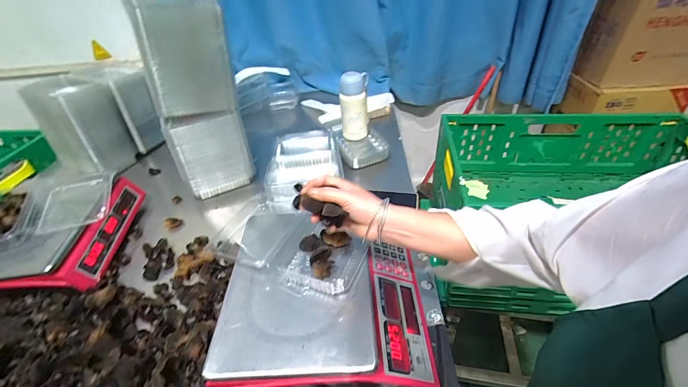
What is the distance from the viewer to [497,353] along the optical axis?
1.222 meters

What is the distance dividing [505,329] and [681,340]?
1251mm

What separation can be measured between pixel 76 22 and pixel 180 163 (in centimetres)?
110.5

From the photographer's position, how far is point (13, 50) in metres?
1.383

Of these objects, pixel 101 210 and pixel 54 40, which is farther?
pixel 54 40

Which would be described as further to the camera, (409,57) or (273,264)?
(409,57)

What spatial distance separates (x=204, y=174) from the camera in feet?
2.672

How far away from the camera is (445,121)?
2.916 ft

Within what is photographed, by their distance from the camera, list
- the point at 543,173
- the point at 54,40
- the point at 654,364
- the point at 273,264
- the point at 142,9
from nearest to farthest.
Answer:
the point at 654,364 → the point at 273,264 → the point at 142,9 → the point at 543,173 → the point at 54,40

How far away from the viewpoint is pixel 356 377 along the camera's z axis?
0.408 m

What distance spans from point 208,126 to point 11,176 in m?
0.743

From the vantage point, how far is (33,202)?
68.2cm

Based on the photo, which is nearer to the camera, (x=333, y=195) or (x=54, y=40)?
(x=333, y=195)

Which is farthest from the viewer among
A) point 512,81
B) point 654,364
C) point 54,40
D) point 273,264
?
point 54,40

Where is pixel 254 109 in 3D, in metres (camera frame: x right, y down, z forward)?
(-0.355, -0.334, 1.293)

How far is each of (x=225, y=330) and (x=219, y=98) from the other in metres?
0.521

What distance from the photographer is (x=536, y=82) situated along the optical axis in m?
1.224

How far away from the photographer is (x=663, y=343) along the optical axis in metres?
0.201

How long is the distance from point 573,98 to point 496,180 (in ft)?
1.856

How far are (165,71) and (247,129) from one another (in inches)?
26.22

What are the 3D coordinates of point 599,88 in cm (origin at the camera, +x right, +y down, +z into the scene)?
(88.8, -36.7, 113.2)

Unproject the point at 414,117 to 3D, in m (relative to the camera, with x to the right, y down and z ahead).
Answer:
(0.320, -0.346, 1.485)

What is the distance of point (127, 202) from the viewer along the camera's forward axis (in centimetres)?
78.9
